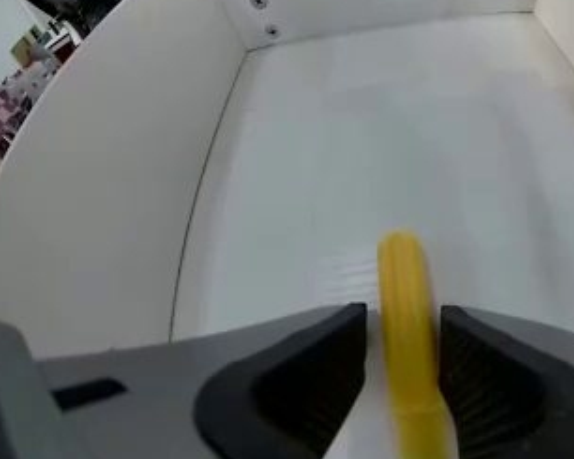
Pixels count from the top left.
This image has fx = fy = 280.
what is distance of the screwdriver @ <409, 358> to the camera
about 0.099 m
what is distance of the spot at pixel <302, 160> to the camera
about 0.180 m
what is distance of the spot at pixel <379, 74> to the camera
about 0.182 m
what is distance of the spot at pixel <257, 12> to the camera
about 0.222 m
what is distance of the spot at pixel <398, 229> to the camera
about 0.136 m
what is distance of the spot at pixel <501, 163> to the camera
about 0.120 m
